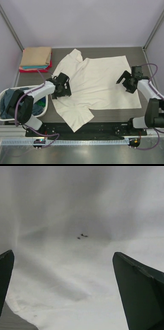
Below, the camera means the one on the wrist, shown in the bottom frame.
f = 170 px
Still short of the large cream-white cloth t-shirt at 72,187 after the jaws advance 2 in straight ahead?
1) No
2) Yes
1
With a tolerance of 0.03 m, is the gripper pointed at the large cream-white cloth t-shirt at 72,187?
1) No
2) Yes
1
